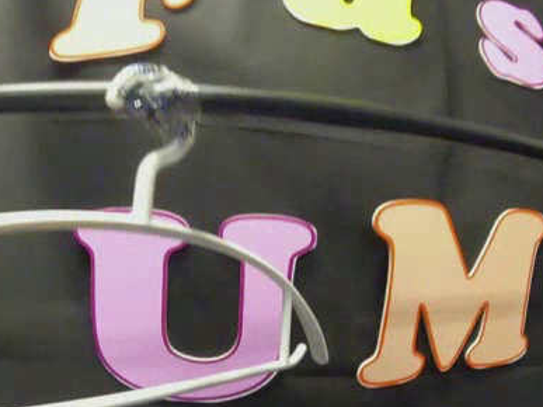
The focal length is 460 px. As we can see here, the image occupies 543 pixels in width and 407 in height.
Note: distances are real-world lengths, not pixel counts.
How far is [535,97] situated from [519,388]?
0.57 m

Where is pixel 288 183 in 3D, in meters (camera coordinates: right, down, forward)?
(0.021, -0.030, 0.578)

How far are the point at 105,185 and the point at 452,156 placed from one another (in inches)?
19.07

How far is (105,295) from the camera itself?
1.726 feet

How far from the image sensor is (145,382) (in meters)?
0.52

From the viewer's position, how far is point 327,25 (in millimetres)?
629

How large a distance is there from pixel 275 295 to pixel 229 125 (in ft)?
0.84

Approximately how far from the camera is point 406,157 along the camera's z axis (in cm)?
61.1

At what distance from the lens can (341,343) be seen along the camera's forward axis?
56.5cm

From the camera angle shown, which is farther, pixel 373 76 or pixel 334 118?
pixel 373 76

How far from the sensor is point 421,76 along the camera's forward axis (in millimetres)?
649

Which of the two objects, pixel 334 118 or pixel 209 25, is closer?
pixel 334 118

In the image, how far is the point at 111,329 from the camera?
1.710 feet

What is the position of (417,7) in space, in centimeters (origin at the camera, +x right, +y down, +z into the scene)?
(23.8, -38.6, 66.8)

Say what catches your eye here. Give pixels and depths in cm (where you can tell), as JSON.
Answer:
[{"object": "rail", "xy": [368, 112], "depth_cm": 24.9}, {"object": "bare white hanger", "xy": [17, 323]}]

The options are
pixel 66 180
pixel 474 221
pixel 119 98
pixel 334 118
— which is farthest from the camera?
pixel 474 221

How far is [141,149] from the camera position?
0.56m

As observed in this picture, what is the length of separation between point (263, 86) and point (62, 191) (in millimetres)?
305
